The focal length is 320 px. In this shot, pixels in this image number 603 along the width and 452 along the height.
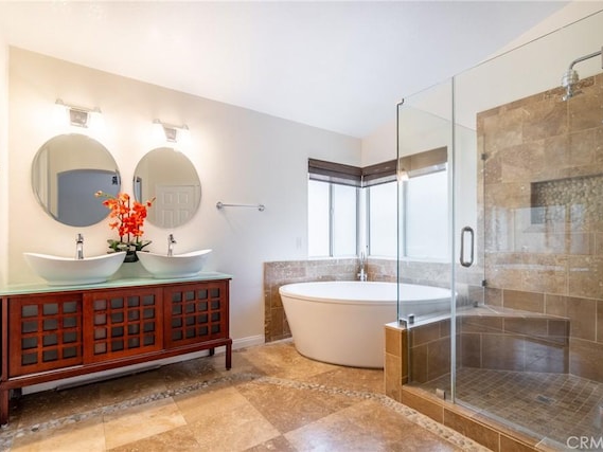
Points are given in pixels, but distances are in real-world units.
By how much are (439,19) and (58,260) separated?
3.10 metres

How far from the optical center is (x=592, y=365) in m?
2.23

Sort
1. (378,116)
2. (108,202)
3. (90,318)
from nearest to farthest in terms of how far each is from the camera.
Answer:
(90,318) < (108,202) < (378,116)

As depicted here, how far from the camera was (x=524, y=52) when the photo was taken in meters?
2.48

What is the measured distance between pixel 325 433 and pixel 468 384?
1.07m

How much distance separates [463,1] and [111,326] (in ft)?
10.9

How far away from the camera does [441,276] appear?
2.66 metres

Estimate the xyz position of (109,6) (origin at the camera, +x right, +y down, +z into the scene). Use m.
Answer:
(-1.18, -1.35, 2.02)

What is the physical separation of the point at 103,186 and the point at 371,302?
88.9 inches

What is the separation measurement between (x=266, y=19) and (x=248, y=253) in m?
1.98

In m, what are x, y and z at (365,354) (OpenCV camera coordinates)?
(0.52, 1.04, 2.61)

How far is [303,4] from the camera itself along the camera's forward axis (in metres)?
2.18

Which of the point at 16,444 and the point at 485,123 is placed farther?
the point at 485,123

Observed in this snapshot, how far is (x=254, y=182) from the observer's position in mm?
3253

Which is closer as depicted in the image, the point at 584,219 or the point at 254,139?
the point at 584,219

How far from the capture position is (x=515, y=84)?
8.60ft

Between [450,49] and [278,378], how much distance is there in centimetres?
306

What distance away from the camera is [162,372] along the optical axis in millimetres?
2617

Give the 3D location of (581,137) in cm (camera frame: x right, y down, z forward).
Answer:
(211, -67, 237)

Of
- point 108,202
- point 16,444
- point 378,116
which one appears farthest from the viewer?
point 378,116

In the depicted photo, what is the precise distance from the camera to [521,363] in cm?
245

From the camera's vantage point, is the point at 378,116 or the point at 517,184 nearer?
the point at 517,184

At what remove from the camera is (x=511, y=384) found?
7.26 ft
